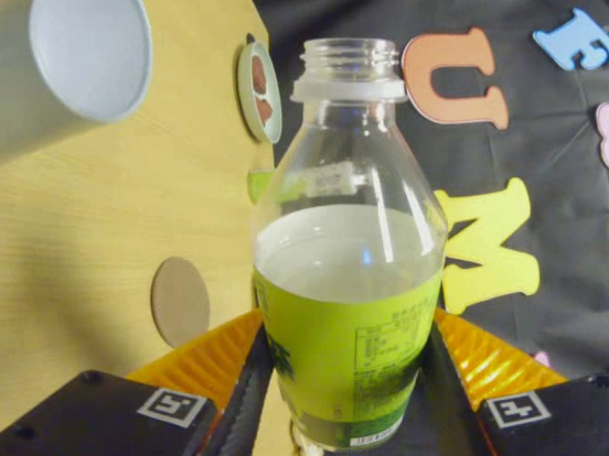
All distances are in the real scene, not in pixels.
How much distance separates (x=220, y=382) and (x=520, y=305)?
0.836 meters

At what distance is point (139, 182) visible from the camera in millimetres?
268

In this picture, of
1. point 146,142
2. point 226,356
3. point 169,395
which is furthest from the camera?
point 146,142

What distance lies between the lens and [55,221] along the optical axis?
0.173 meters

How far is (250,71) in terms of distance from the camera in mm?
497

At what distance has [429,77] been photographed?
725mm

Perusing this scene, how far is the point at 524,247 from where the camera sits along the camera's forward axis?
2.361ft

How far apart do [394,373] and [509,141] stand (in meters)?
0.810

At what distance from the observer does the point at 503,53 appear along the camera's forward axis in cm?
71.1

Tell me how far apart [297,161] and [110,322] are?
195 millimetres

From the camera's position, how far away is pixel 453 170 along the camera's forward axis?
0.729m

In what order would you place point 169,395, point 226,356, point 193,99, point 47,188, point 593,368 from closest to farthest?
point 169,395 < point 226,356 < point 47,188 < point 193,99 < point 593,368

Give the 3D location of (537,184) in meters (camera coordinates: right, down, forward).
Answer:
(0.556, -0.100, 0.716)

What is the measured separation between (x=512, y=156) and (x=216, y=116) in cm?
67.2

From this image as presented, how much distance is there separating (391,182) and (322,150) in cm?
2.1

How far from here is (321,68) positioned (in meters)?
0.088

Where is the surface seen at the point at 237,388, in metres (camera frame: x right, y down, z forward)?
(-0.021, 0.054, 0.092)

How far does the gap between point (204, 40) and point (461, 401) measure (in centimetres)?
50.0

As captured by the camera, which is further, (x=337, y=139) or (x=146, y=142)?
(x=146, y=142)

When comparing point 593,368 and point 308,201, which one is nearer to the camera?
point 308,201

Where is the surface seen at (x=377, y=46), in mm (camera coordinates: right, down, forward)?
(19, -56, 83)

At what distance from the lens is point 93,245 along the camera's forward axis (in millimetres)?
205

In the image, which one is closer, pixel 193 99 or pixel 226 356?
pixel 226 356
